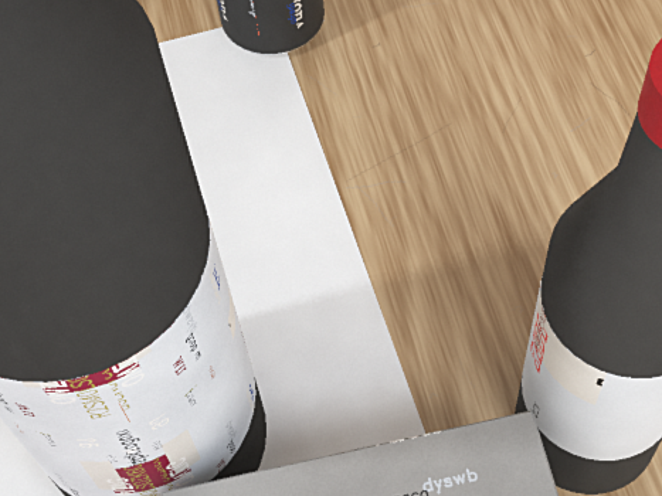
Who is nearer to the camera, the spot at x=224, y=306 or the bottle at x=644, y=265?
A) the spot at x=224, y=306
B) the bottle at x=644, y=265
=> B
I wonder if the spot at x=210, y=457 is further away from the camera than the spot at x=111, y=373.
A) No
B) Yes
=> B
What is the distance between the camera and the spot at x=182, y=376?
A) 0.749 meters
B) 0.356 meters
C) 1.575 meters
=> B
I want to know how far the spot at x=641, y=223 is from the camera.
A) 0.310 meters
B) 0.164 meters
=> A
